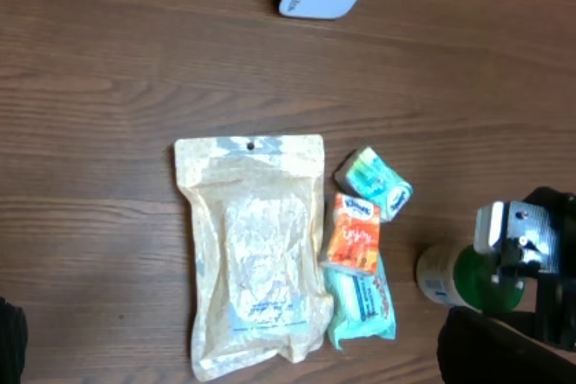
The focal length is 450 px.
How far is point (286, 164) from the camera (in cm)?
46.3
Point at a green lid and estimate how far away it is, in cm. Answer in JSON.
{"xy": [494, 297], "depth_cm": 41.4}
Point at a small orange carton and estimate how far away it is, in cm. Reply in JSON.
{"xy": [352, 253], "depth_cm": 43.6}
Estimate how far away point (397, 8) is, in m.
0.568
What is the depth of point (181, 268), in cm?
44.0
